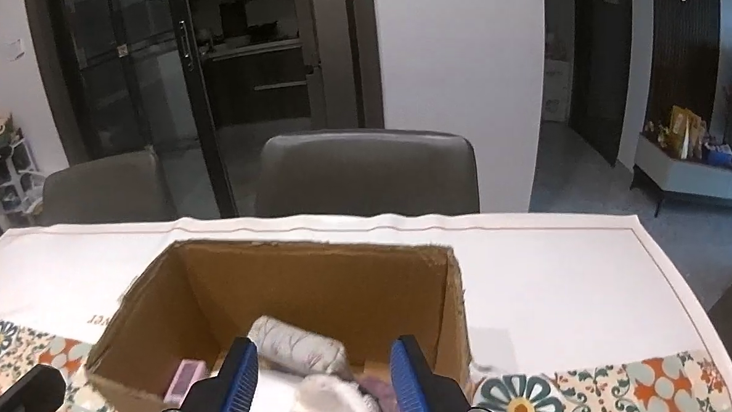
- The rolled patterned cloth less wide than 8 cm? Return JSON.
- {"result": true}
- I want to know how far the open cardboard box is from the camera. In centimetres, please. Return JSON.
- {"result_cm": 30}
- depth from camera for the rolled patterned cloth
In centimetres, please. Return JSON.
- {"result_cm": 28}
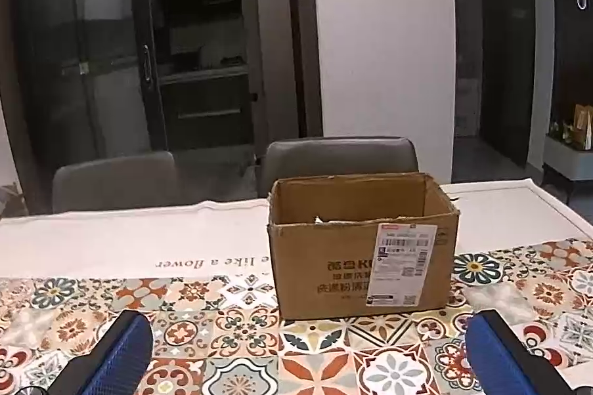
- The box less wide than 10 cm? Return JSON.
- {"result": false}
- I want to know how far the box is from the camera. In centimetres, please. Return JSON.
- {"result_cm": 47}
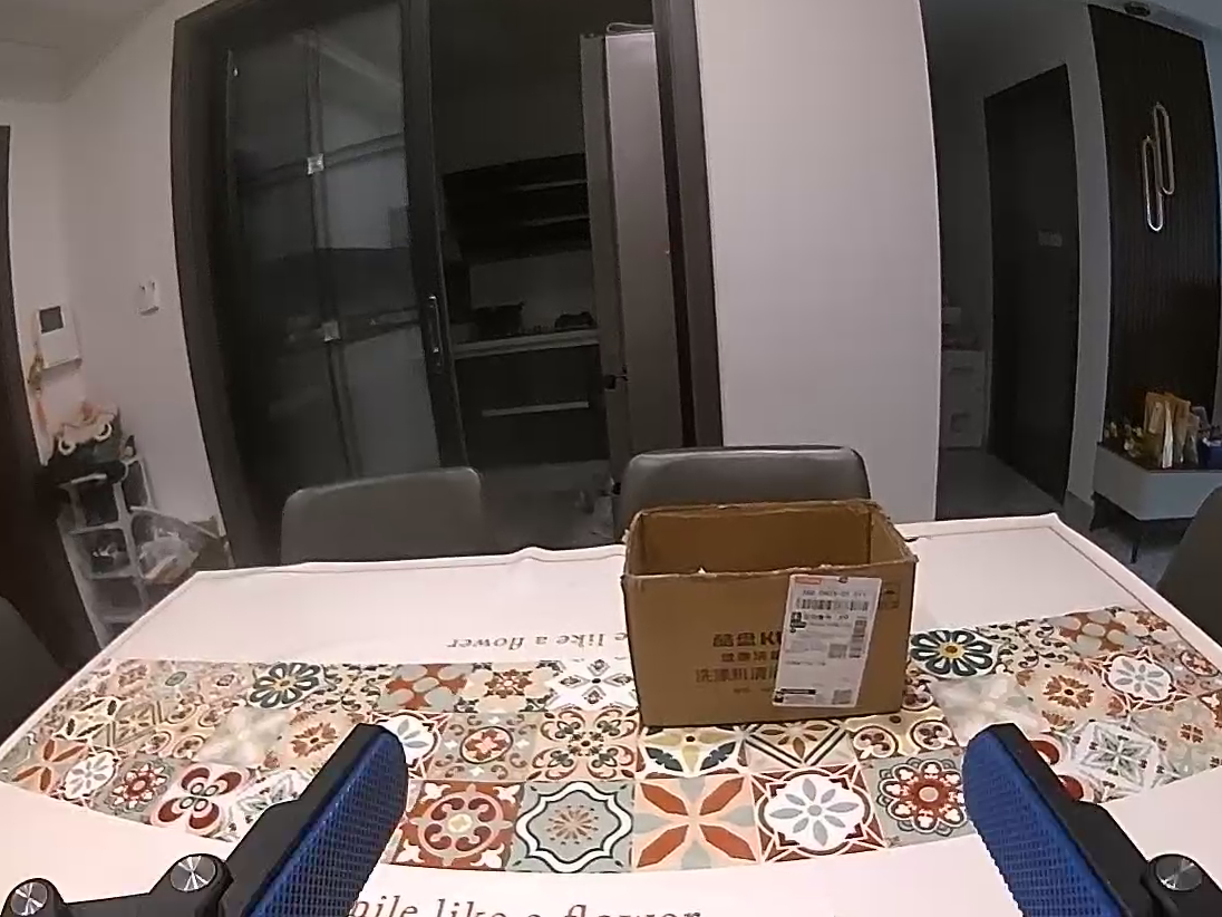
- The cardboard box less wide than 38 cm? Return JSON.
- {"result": true}
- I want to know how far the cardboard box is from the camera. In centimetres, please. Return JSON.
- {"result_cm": 53}
